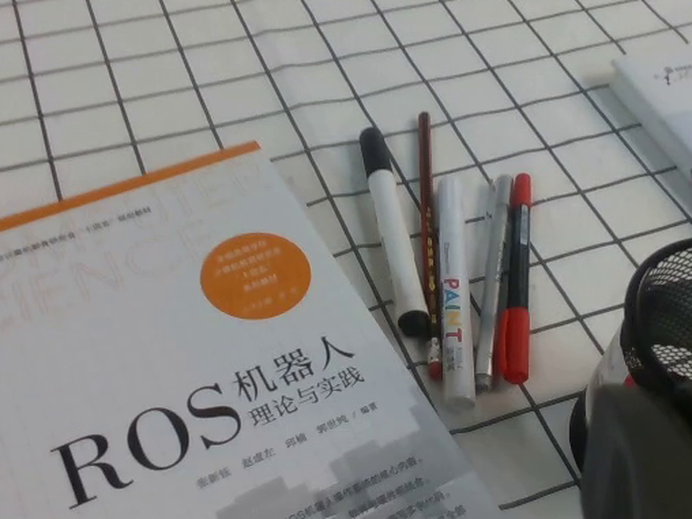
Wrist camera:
Q: I want to know how far the surface at (8, 211) is from the camera. (Unit: cm) No need to be exact.
A: Approx. 46 cm.
Q: I want to know how far the surface at (51, 380) is from the camera. (Unit: cm) No need to be exact.
A: Approx. 34 cm.
Q: I want to know how far the surface at (516, 75) is from the camera. (Unit: cm) No need to be exact.
A: Approx. 55 cm.
Q: I want to know how far the surface at (273, 249) is from the camera. (Unit: cm) No need to be exact.
A: Approx. 39 cm.
